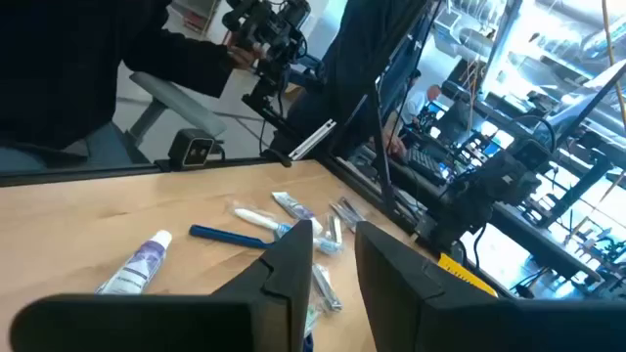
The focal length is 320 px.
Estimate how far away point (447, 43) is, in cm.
375.7
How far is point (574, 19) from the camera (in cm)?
321.5
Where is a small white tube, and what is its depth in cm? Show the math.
Pixel: (129, 282)
Edges: (129, 259), (150, 280)
Span in pixels = sqrt((150 - 129)^2 + (280 - 259)^2) = 30 px
Real span: about 2.3 cm
Depth = focal length * real span / span in pixels = 320 * 2.3 / 30 = 24.5 cm
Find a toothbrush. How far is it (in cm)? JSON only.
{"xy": [248, 215], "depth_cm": 41.5}
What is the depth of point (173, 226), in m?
0.33
